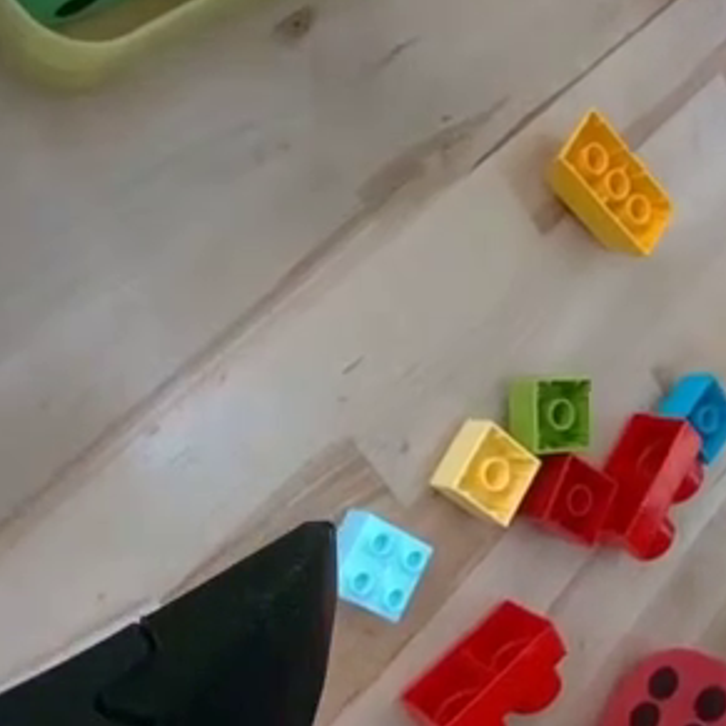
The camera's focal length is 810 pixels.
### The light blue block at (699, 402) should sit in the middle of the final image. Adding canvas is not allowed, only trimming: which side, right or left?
left

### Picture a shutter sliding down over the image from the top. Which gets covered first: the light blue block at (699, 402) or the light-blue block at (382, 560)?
the light blue block

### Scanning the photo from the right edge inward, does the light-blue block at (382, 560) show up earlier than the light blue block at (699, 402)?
no

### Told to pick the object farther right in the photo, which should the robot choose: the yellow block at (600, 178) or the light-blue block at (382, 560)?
the yellow block

